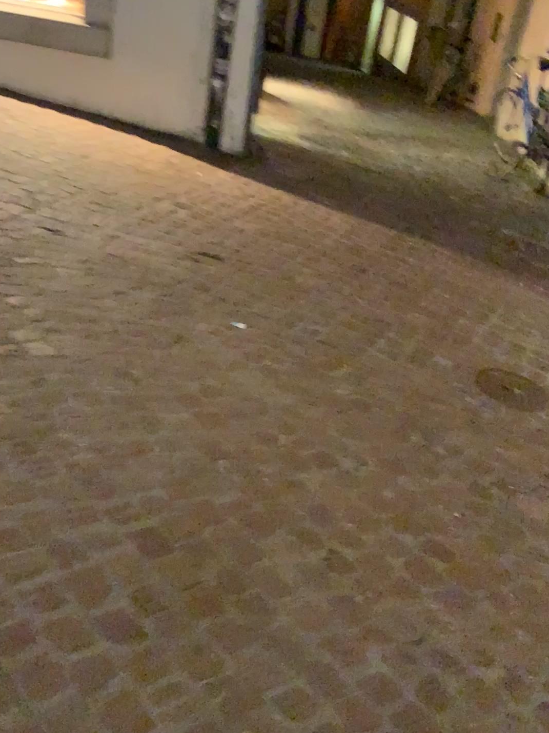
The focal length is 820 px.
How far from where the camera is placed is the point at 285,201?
4.68 meters

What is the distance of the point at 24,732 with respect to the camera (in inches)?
56.1

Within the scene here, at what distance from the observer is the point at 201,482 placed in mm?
2245

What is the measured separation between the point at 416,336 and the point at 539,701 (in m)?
1.92

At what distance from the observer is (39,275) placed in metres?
3.19

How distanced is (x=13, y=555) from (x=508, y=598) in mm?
1254

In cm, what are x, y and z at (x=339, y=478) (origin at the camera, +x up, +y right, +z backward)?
(-33, 19, -245)

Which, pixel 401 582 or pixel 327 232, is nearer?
pixel 401 582

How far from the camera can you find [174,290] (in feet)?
11.1

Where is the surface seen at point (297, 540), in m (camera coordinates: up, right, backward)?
(-0.45, 0.06, -2.13)

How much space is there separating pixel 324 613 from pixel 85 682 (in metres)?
0.60

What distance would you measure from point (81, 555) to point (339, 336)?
5.77 ft

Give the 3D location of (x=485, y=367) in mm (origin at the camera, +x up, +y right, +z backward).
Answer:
(-3, 882, -3440)

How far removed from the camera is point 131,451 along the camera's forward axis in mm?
2288

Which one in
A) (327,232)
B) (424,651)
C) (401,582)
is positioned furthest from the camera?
(327,232)

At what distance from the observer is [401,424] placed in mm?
2846

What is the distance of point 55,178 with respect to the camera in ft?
13.9

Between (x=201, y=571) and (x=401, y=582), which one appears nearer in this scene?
(x=201, y=571)

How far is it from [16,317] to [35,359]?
0.30m

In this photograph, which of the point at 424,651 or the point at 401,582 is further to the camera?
the point at 401,582

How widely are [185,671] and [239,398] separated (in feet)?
3.90

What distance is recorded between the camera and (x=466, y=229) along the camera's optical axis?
4952 mm

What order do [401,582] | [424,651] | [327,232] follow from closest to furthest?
[424,651] → [401,582] → [327,232]
